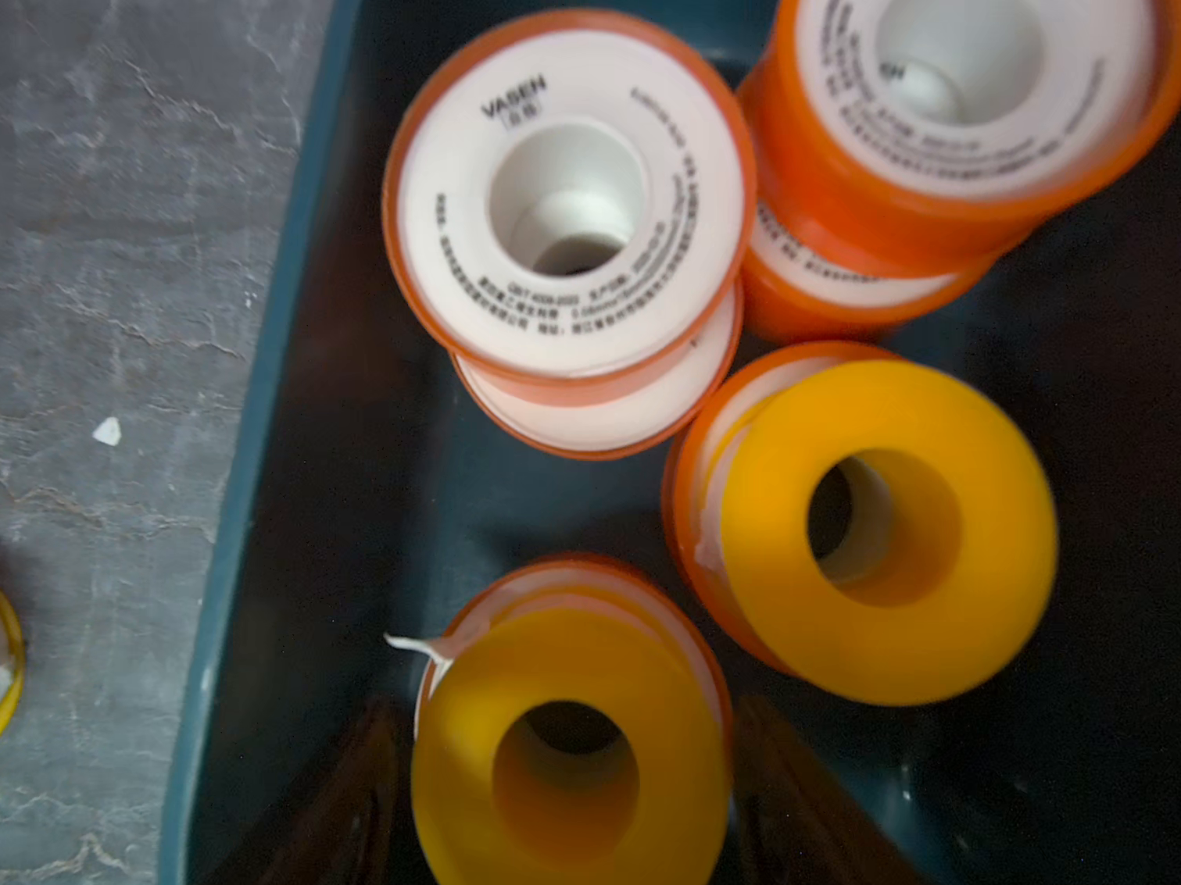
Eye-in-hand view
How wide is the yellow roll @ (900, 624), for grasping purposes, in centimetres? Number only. 6
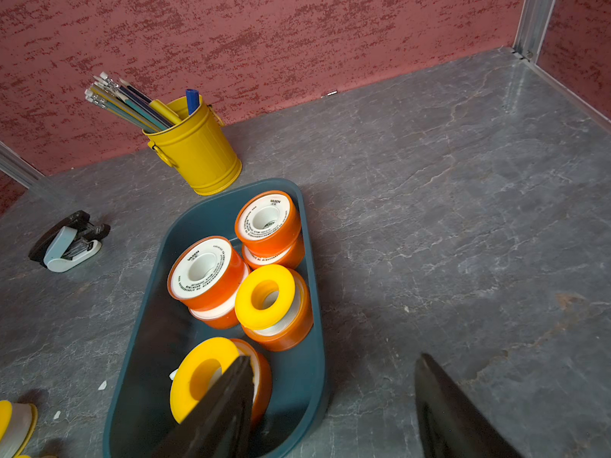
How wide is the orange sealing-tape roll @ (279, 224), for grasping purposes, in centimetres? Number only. 7
